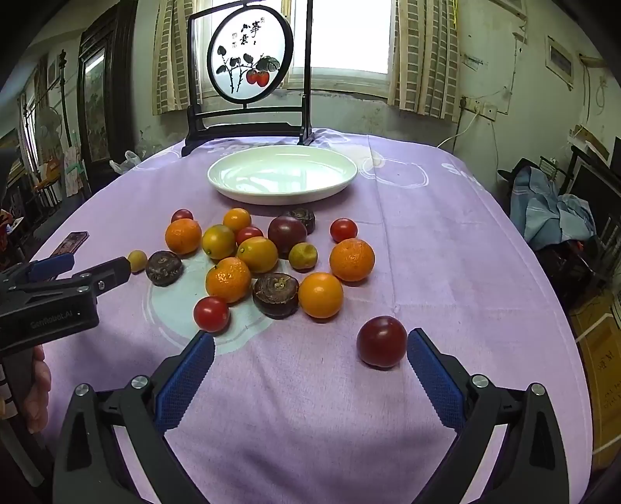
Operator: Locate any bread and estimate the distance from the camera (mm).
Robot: Not found
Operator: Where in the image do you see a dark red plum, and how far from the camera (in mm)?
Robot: column 381, row 341, 154 mm
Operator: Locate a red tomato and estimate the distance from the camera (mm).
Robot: column 211, row 314, 175 mm
